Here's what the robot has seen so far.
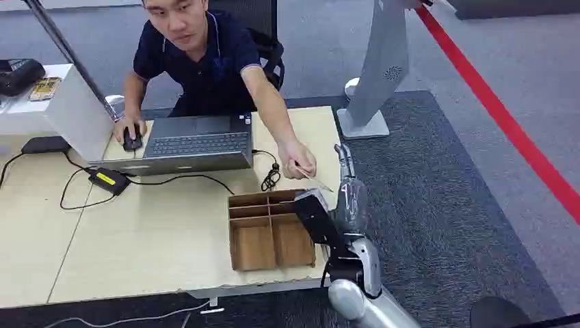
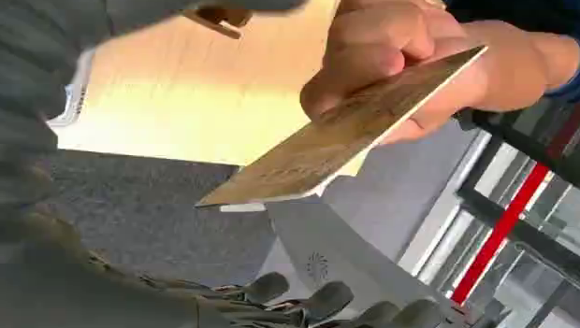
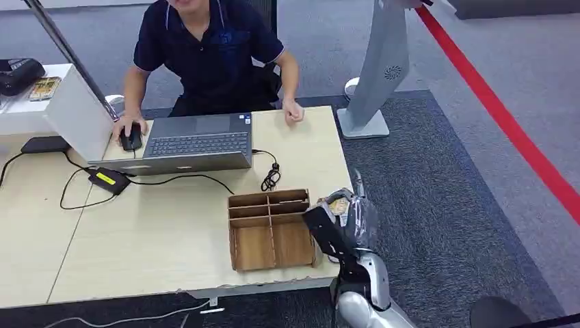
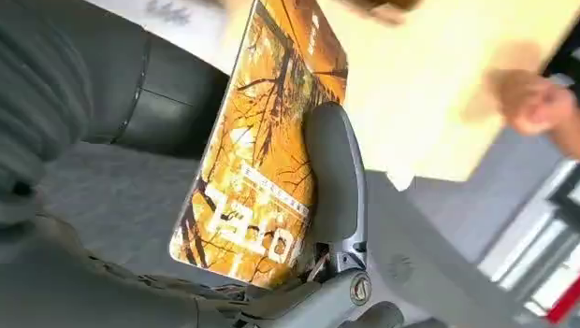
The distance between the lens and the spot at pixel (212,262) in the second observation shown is 173 cm.
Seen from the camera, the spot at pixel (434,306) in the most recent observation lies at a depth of 116 cm.
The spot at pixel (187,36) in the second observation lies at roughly 37 cm from the camera.
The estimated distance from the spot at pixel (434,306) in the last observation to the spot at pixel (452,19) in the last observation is 100 cm.
